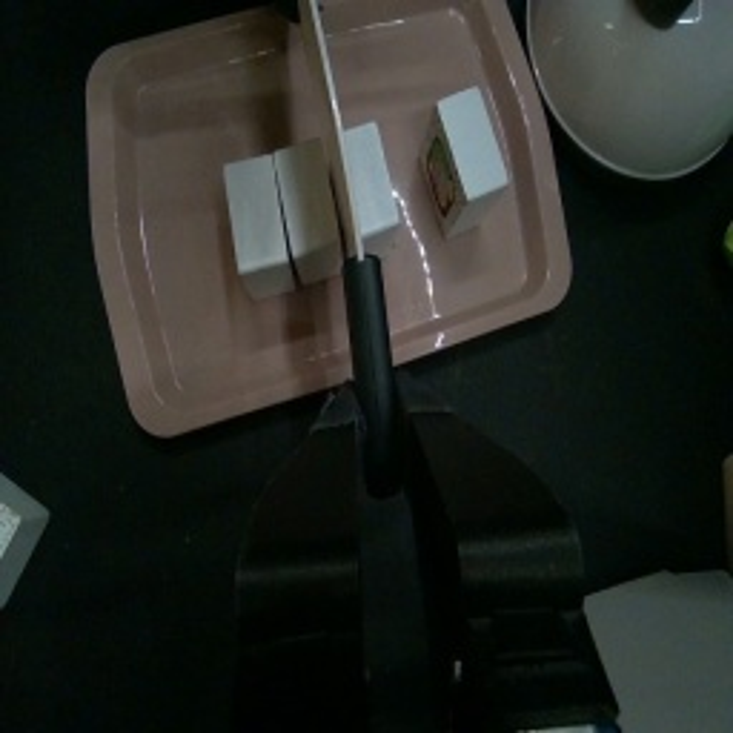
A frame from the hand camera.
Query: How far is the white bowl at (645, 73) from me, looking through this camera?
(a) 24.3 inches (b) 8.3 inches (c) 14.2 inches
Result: b
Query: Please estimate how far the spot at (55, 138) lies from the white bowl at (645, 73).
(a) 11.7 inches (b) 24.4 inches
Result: a
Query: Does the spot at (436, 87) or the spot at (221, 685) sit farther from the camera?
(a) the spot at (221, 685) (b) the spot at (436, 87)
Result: b
